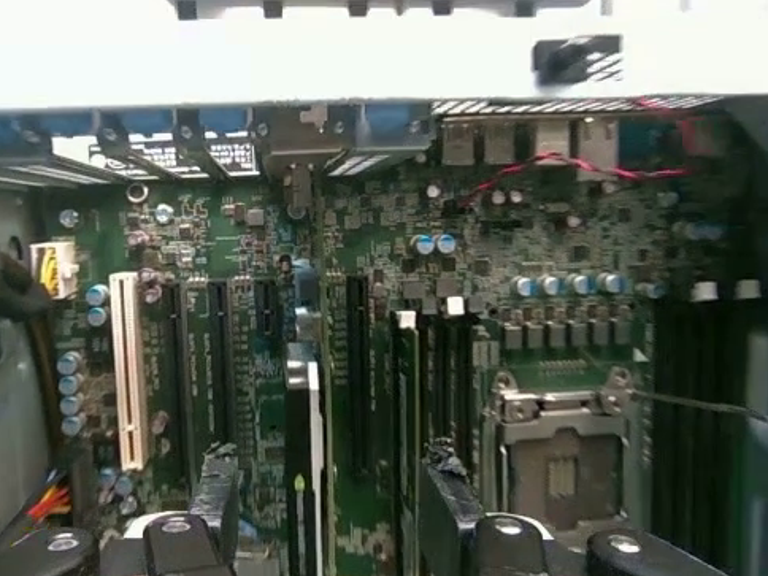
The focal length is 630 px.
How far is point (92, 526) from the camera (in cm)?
27.7
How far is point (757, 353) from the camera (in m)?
0.29
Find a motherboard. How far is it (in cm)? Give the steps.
Position in the image: (462, 292)
Opposite edges: (66, 434), (658, 347)
Span in the image = √((658 - 66)² + (434 - 347)²) = 598 px
Physical span ≈ 27.4 cm
Depth = focal length · physical span / span in the image = 630 · 27.4 / 598 = 28.9 cm
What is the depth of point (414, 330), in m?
0.26
